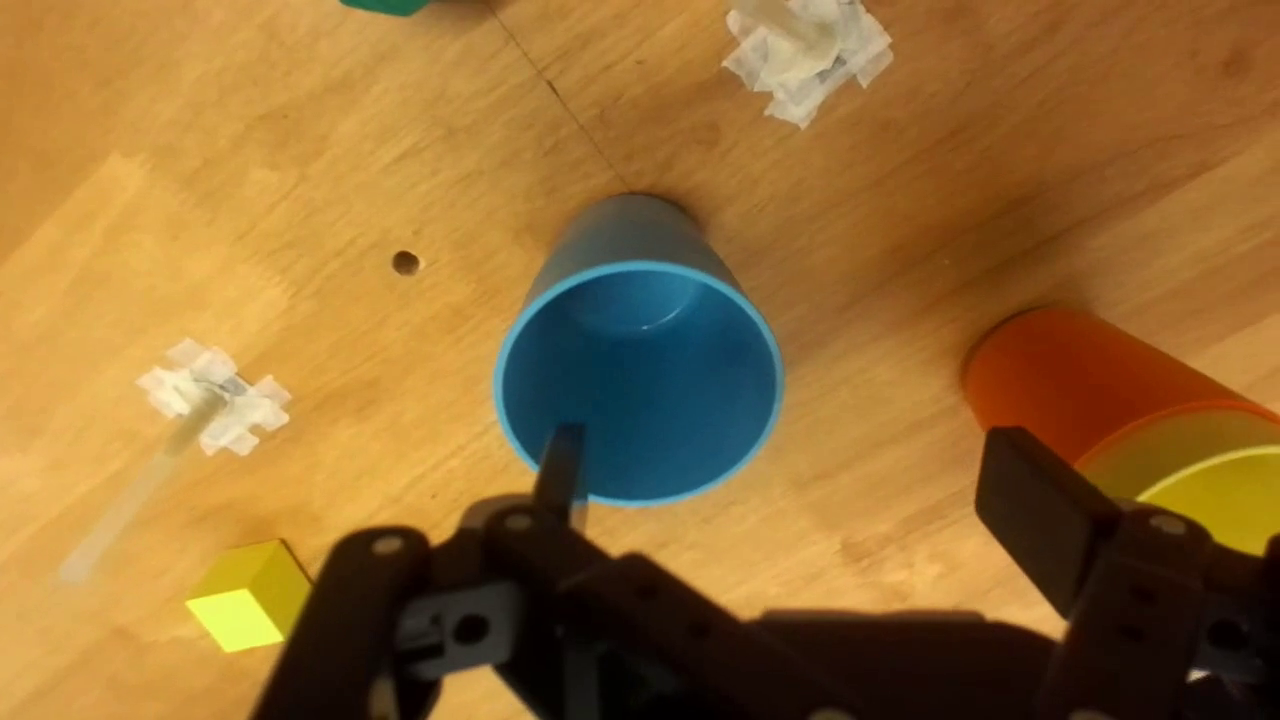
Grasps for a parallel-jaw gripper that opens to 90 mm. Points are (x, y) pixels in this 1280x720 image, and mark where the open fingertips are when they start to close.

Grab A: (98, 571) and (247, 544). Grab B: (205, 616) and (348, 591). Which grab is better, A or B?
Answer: B

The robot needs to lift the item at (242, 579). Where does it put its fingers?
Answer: [[181, 588], [334, 571]]

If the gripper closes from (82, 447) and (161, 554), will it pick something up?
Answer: Yes

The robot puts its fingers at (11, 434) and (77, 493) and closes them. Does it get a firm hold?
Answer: No

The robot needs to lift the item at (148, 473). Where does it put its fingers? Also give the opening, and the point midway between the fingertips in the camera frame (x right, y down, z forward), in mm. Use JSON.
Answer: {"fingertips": [[71, 485], [155, 539]], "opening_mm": 29, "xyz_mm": [-164, 46, 229]}

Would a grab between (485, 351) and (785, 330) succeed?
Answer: Yes

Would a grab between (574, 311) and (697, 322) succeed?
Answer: No

